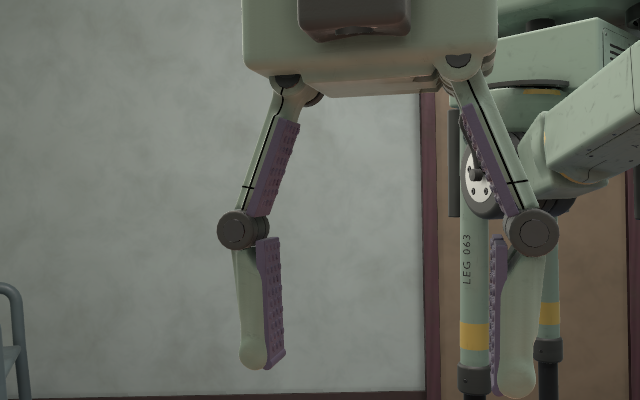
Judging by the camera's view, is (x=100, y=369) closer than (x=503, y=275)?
No

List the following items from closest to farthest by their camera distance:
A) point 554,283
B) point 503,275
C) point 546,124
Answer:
1. point 503,275
2. point 546,124
3. point 554,283

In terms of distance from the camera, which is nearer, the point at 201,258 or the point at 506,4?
the point at 506,4

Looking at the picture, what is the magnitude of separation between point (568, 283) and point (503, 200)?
2.671m

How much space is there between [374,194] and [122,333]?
126.4 cm

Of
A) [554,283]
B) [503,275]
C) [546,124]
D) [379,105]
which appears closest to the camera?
[503,275]

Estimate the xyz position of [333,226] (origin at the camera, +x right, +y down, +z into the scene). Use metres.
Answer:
(0.059, 0.116, 2.670)

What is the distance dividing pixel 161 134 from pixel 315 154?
2.235ft

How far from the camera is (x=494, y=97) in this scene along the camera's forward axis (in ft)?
2.319

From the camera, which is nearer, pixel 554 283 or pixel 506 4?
pixel 506 4

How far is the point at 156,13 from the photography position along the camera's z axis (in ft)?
8.747

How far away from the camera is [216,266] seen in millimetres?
2672

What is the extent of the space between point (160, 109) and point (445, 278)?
1.445 meters

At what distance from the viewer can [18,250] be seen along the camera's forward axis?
2.674m

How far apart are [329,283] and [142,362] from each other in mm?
893

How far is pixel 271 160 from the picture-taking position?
0.726 ft

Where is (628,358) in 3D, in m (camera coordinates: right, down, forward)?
(1.338, 0.688, 2.640)

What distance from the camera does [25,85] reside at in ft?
8.759

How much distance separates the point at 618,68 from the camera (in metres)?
0.524

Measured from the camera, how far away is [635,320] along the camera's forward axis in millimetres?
2618

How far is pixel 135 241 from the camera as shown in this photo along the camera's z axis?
8.768 ft

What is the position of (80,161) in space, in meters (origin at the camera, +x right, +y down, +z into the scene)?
(-1.051, -0.169, 2.671)

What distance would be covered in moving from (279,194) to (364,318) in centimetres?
66.0
